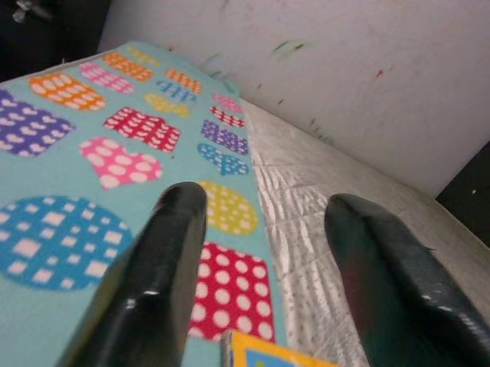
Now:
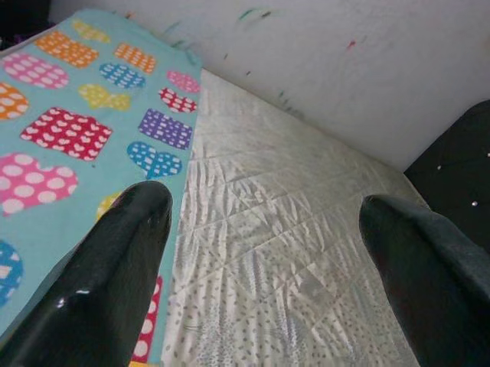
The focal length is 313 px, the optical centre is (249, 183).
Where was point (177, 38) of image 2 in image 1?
[215, 69]
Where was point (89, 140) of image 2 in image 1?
[163, 136]
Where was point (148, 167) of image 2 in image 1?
[219, 165]
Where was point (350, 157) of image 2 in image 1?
[384, 181]
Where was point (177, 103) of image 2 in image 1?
[226, 119]
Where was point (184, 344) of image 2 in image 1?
[305, 332]
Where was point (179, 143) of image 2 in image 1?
[239, 150]
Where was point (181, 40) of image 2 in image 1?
[219, 70]
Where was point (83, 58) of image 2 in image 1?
[141, 74]
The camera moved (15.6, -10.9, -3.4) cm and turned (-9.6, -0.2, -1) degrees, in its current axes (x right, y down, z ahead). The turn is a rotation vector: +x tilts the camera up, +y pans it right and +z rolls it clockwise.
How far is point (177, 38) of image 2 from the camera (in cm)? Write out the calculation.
In image 1: (215, 69)
Lens distortion: small
Corrected for the turn = (215, 69) rotated by (9.6, 0.2, 1) degrees = (216, 5)
Disparity in x = 216 − 177 = 39 px
Pixels from centre = 216 − 249 = -33 px
Depth = (focal length × move right − pixels from centre × move ahead) / disparity = (313 × 15.6 − (-33) × (-3.4)) / 39 = (4882.8 − 112.2) / 39 = 4770.6 / 39 = 122.3 cm
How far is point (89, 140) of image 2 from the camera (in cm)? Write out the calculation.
In image 1: (163, 136)
Lens distortion: small
Corrected for the turn = (163, 136) rotated by (9.6, 0.2, 1) degrees = (162, 79)
Disparity in x = 162 − 89 = 73 px
Pixels from centre = 162 − 249 = -87 px
Depth = (focal length × move right − pixels from centre × move ahead) / disparity = (313 × 15.6 − (-87) × (-3.4)) / 73 = (4882.8 − 295.8) / 73 = 4587 / 73 = 62.8 cm
